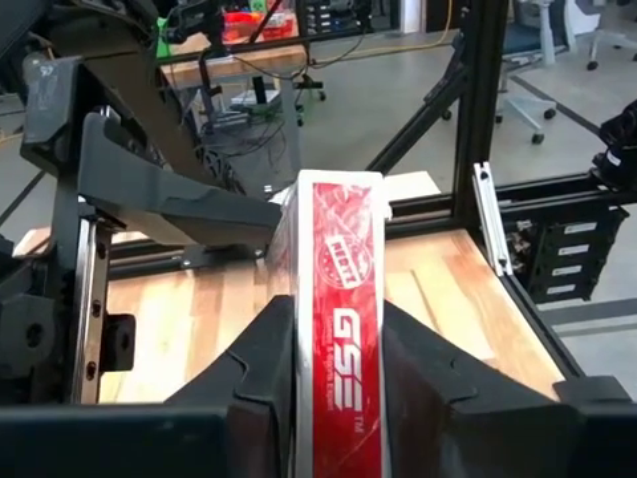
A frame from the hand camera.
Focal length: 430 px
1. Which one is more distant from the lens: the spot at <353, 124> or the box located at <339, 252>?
The spot at <353, 124>
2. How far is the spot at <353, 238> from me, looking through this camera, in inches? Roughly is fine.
Around 4 inches
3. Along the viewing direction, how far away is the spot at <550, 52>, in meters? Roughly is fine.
Around 2.48 meters
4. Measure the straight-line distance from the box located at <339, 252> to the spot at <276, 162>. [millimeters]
Around 2543 millimeters
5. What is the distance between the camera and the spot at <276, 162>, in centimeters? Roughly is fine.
Around 258 centimeters
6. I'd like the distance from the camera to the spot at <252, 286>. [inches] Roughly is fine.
Around 24 inches
